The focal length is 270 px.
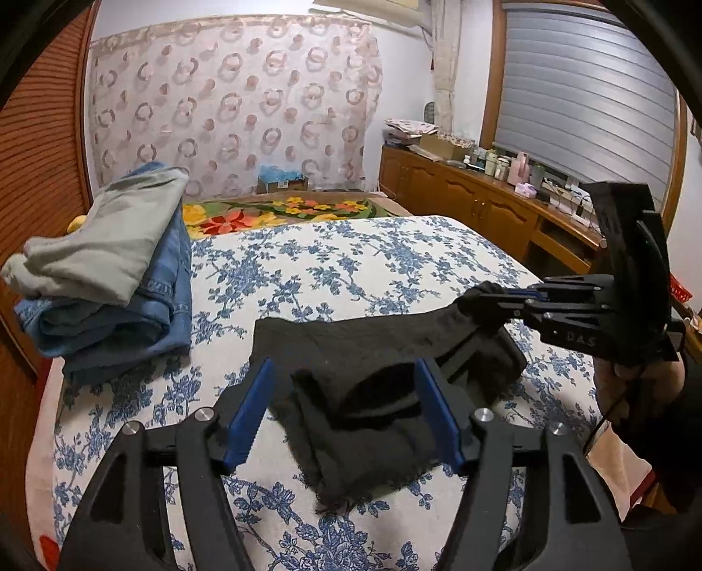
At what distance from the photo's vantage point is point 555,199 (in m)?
1.17

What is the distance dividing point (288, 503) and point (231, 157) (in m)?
2.13

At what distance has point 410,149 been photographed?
1.88 metres

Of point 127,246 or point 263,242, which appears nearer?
point 127,246

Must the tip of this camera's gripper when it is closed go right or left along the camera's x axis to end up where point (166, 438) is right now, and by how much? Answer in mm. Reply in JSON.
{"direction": "left", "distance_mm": 56}

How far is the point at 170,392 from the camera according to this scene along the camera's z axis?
0.18 m

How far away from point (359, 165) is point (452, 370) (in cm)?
224.6

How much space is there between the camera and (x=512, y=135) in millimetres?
1363

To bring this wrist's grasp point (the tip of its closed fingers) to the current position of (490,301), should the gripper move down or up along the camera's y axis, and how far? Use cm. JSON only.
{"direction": "up", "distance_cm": 3.0}

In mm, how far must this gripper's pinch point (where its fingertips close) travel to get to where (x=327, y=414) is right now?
53

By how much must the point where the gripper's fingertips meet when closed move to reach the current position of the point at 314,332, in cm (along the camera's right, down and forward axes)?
(-2.6, -0.2, 10.7)

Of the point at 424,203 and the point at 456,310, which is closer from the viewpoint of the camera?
the point at 456,310

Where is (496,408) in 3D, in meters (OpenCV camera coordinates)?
(0.133, 0.098, 0.193)

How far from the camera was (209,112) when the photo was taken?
4.782ft

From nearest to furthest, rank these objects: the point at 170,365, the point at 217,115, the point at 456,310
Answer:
1. the point at 170,365
2. the point at 456,310
3. the point at 217,115

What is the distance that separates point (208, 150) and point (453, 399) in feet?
7.10

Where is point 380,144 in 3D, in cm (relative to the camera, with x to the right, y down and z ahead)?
(32.6, -133.0, 210.2)

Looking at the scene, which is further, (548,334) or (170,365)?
(170,365)

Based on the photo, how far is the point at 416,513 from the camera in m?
0.13

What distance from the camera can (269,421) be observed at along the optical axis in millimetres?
175

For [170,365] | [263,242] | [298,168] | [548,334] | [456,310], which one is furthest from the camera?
[298,168]

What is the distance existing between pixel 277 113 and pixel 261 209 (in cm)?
105.8

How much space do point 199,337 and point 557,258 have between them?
1.37m

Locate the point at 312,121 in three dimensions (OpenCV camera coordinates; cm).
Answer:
(-24.1, -135.3, 178.9)

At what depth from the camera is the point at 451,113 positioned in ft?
5.62

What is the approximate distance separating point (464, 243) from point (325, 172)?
74.10 inches

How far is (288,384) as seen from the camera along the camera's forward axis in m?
0.19
